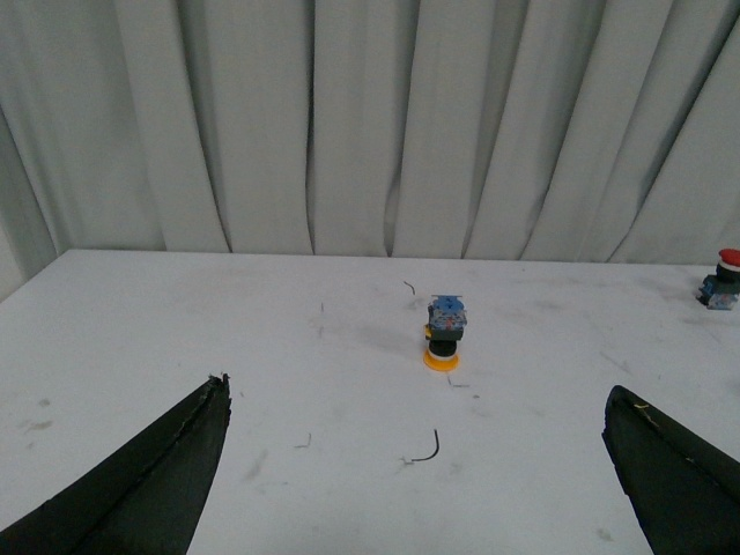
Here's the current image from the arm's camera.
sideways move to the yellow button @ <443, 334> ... 6.6 centimeters to the right.
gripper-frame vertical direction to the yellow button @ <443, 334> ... Down.
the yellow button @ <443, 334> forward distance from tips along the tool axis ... 30.1 centimeters.
